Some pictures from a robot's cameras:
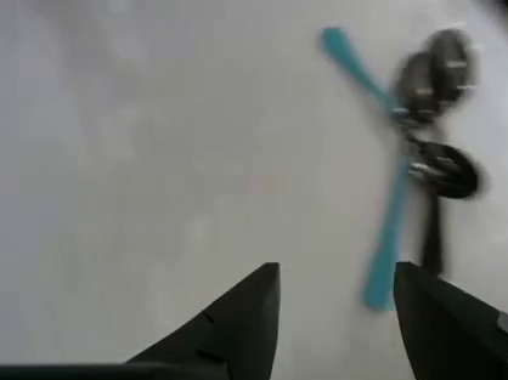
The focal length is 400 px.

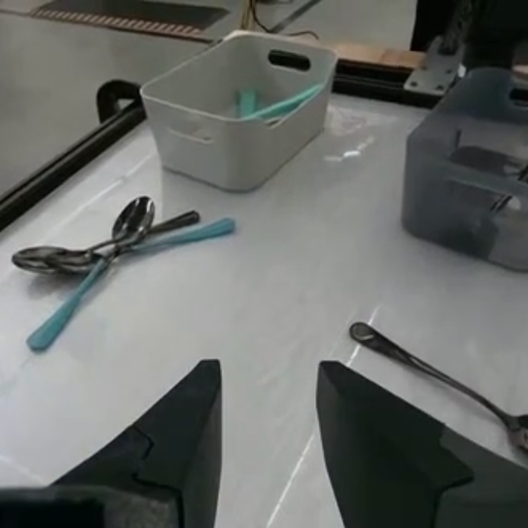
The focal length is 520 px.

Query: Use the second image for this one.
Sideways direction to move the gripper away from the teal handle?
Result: Right.
